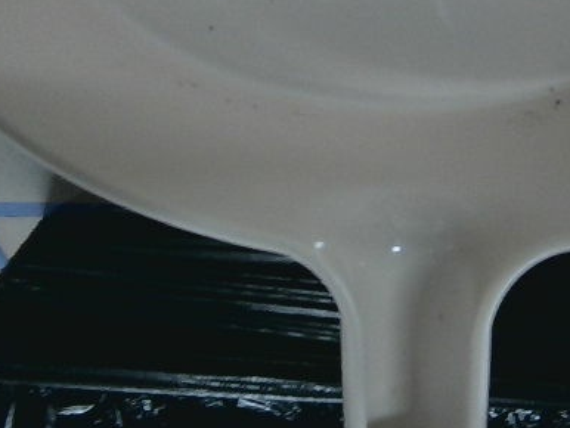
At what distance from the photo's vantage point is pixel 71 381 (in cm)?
25.2

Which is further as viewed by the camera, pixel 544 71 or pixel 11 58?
pixel 544 71

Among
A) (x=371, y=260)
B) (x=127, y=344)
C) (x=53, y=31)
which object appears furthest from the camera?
(x=127, y=344)

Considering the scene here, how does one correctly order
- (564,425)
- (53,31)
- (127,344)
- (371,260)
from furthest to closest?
(127,344) > (564,425) > (53,31) > (371,260)

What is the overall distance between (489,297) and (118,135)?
0.080m

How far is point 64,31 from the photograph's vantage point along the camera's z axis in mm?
156

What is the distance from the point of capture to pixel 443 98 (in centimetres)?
16.9

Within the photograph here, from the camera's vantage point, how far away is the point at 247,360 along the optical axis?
0.813ft

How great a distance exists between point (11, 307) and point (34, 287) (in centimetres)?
1.3

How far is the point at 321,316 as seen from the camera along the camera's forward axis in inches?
10.25

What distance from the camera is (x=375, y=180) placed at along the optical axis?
142 millimetres

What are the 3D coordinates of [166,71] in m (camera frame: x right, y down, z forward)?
(-0.028, -0.034, 0.167)

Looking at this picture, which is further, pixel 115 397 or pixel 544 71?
pixel 115 397

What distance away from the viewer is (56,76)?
14.8 centimetres

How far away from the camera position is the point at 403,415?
13.0cm

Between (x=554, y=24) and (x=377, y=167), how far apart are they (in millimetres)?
59

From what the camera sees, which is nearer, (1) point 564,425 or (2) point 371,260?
(2) point 371,260

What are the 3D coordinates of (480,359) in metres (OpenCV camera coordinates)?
(0.036, 0.027, 0.123)

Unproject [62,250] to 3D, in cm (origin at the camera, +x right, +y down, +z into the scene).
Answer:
(-9.5, 1.6, 30.7)

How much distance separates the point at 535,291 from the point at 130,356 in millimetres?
157

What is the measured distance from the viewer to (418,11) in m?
0.165

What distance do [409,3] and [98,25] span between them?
0.073m

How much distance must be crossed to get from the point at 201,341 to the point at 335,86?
0.403 ft
